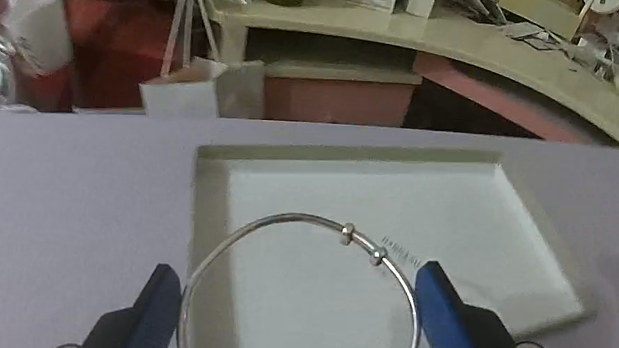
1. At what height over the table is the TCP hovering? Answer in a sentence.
I'd estimate 5.4 inches.
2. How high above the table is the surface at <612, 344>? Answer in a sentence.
It's 0.0 inches up.
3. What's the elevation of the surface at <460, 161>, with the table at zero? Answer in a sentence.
Its height is 0.7 inches.
